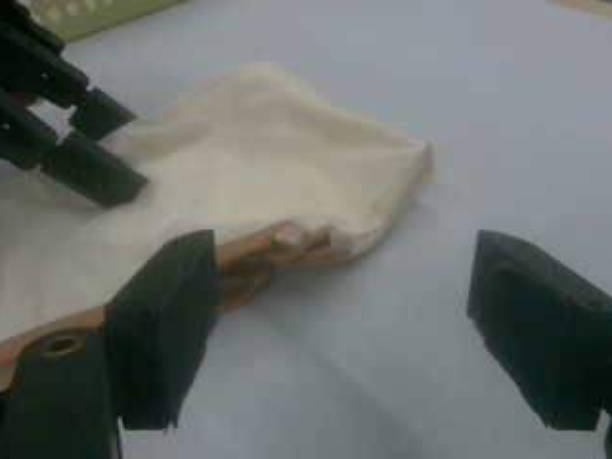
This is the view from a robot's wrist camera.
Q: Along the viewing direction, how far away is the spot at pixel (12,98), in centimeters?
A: The camera is 17.1 cm from the spot at pixel (12,98).
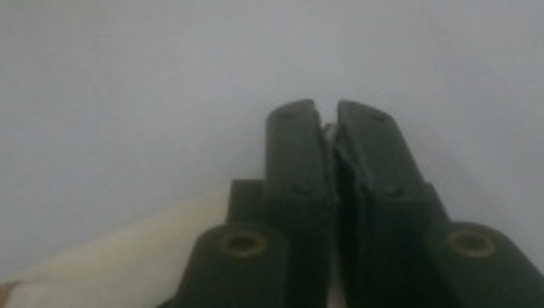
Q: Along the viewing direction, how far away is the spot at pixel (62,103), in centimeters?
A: The camera is 11.9 cm from the spot at pixel (62,103).
